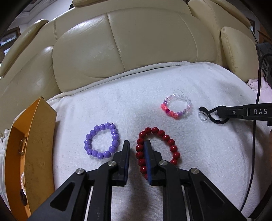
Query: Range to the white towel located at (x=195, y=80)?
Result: Roughly 21.3 centimetres.
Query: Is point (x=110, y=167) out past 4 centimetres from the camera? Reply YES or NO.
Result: YES
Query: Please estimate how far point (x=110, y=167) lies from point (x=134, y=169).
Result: My estimate is 5.1 centimetres.
